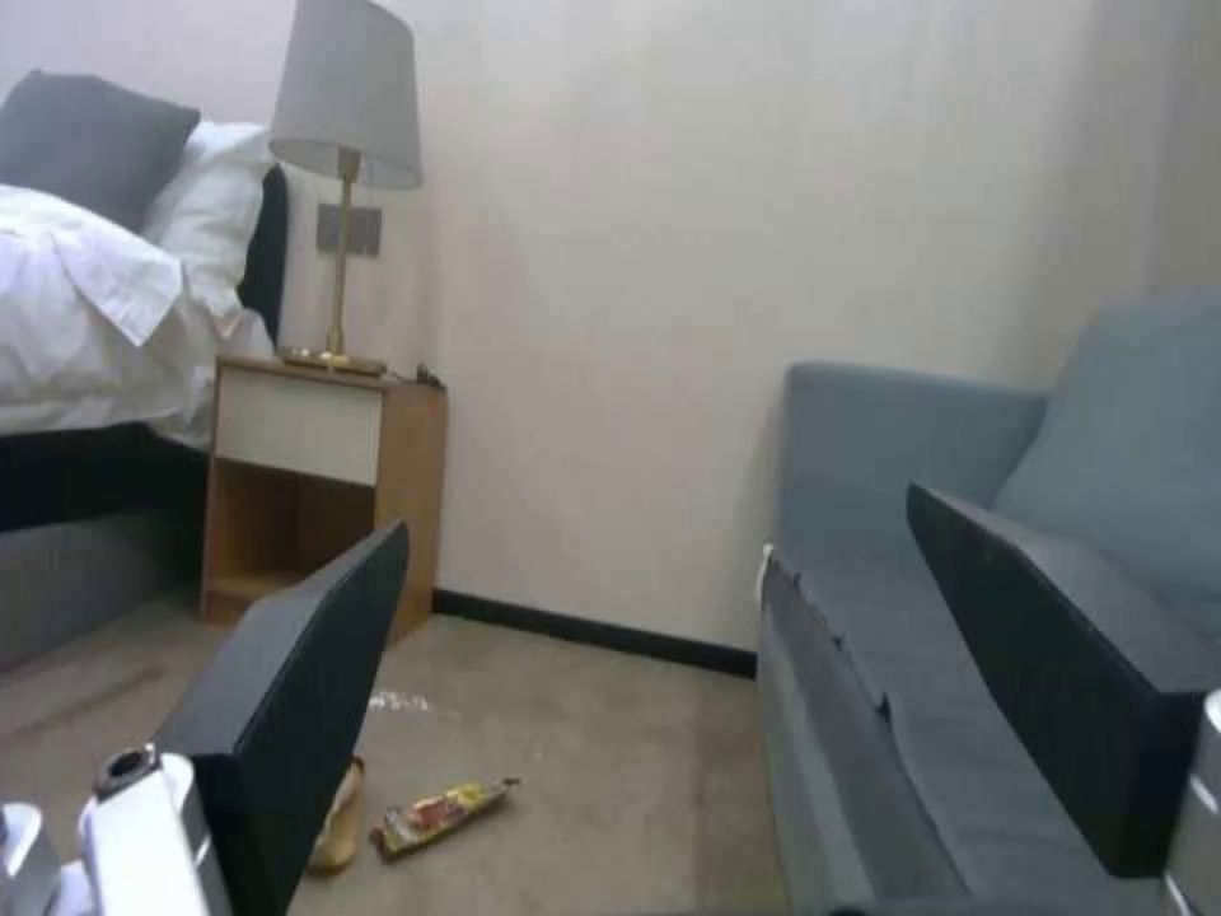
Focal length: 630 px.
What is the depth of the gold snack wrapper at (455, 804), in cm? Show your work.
Real size: about 20.1 cm
Edges: (373, 842), (513, 778)
Size in the image = sqrt((513 - 373)^2 + (842 - 778)^2) = 154 px
Depth = focal length * real size / size in the image = 630 * 20.1 / 154 = 82.2 cm
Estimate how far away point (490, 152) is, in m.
1.557
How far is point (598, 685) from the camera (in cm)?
135.1
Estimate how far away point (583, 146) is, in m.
1.523
